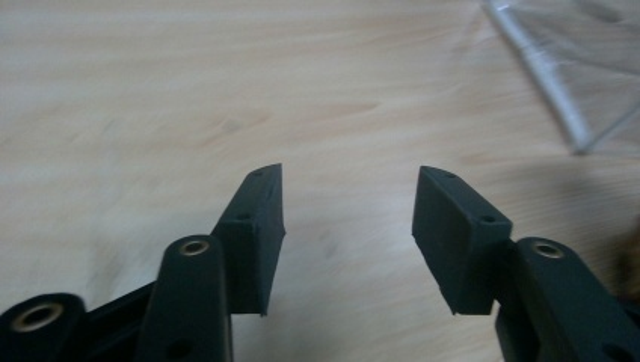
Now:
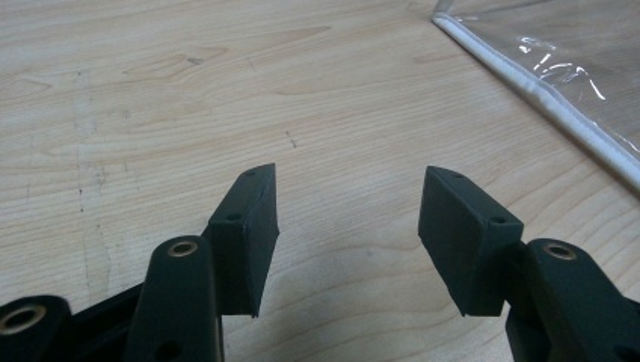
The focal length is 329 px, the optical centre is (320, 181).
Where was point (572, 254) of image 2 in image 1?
on the gripper
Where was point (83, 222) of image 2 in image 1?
hidden
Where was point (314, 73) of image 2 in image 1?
[354, 160]
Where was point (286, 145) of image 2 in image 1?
[317, 248]
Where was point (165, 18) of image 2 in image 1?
[206, 69]
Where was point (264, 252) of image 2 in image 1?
on the gripper
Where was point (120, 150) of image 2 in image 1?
[140, 227]
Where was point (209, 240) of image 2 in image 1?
on the gripper
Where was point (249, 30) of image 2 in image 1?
[292, 97]
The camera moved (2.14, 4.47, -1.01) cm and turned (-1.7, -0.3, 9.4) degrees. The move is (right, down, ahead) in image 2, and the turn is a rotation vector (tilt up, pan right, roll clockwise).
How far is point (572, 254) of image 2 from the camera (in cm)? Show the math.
Match in image 1: it moves with the camera, so can't triangulate
Estimated depth ≈ 6.6 cm
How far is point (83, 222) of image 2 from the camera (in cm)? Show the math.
Match in image 1: hidden, so can't triangulate
Estimated depth ≈ 13.8 cm
